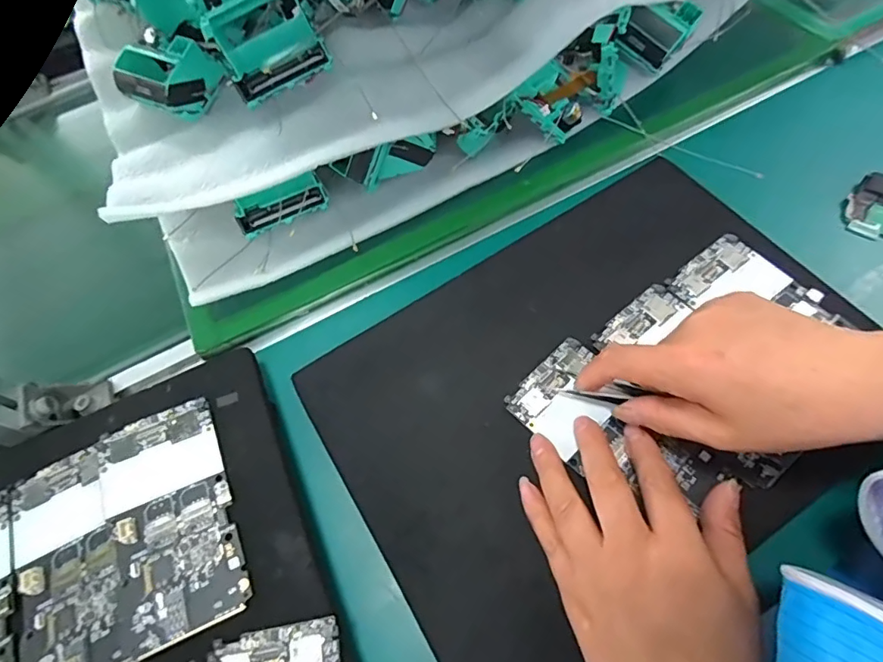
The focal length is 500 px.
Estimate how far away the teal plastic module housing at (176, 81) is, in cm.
37.9
